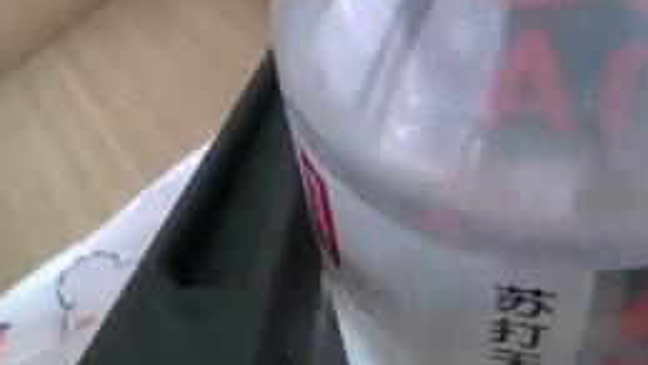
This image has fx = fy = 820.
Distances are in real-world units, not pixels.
Operator: Tell me how far it is between pixel column 113, row 151 and pixel column 98, row 213.
Robot: 5.0 cm.
Operator: Is it the case that pixel column 178, row 141 lies farther from the camera than pixel column 138, row 228?
Robot: Yes.
Operator: Estimate, in the real 3D scene, the distance from pixel column 271, row 243 to pixel column 41, row 193.
Robot: 50.6 cm.
Operator: Which is further off, pixel column 98, row 213 or pixel column 226, row 346?
Robot: Pixel column 98, row 213.
Operator: Give me the difference in range between pixel column 41, row 193 and pixel column 271, row 243, the first being farther.
Robot: 47.5 cm.
